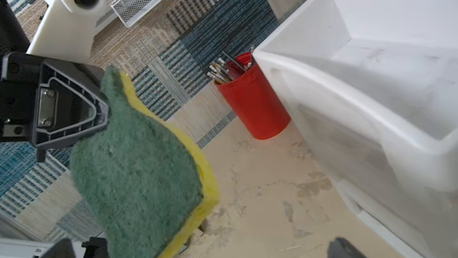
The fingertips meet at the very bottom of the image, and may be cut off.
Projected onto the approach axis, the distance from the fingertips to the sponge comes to 2.3 in.
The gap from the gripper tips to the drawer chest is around 7.2 in.
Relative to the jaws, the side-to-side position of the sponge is 1.5 in left.
